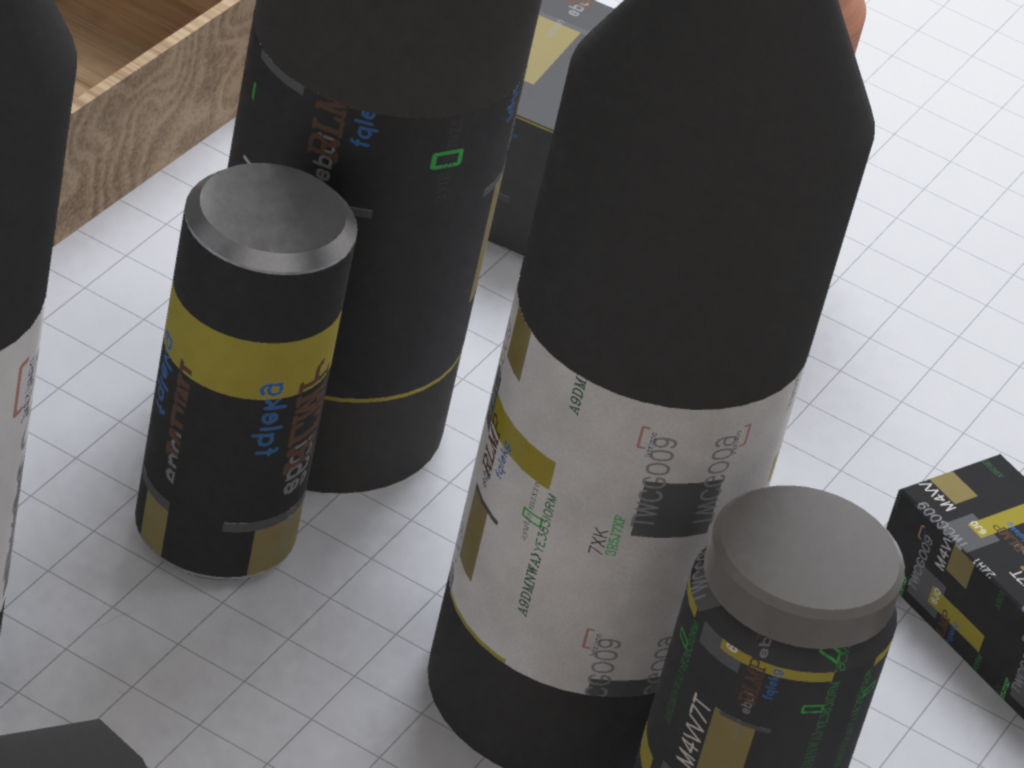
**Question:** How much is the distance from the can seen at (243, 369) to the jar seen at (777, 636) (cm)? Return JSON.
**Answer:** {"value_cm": 20.3}

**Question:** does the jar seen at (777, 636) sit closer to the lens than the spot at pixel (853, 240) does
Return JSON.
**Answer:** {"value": true}

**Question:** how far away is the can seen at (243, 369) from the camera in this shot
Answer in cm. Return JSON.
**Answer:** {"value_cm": 112.8}

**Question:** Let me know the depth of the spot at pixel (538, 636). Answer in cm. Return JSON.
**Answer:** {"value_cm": 111.1}

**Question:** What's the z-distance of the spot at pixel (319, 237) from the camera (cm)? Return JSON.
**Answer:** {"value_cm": 111.5}

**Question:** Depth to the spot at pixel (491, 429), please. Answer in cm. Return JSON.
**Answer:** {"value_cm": 110.0}

